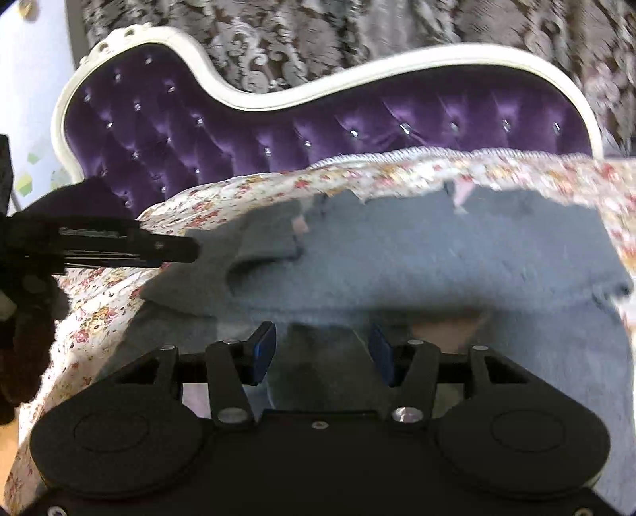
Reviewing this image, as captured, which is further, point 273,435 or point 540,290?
point 540,290

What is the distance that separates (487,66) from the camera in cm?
35.6

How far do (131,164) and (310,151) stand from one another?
17.64 inches

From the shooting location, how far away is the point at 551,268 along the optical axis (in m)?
0.160

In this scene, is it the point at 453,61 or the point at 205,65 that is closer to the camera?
the point at 453,61

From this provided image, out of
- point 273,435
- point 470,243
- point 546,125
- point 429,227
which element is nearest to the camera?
point 273,435

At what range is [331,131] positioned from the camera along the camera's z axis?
0.505 meters

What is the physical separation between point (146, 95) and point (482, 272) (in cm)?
75.0

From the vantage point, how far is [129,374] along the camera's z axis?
70mm

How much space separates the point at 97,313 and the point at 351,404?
31.3cm

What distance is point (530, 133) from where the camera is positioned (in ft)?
1.213

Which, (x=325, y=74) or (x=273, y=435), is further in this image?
(x=325, y=74)

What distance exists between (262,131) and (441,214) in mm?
438

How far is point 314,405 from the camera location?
130 mm

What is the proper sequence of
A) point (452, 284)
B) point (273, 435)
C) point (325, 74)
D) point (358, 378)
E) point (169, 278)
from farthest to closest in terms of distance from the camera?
point (325, 74) → point (169, 278) → point (452, 284) → point (358, 378) → point (273, 435)

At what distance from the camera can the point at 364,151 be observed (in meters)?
0.494

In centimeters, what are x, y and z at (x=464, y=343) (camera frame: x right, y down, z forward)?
(7.6, 4.4, 14.0)

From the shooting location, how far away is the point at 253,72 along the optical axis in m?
0.529

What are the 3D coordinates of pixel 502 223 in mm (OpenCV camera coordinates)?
(155, -32, 220)

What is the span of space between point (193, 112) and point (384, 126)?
1.391 ft

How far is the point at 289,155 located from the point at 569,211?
1.610 ft

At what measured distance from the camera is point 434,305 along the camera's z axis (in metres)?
0.169

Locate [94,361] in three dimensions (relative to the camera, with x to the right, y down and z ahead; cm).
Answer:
(-21.6, 9.5, 20.8)
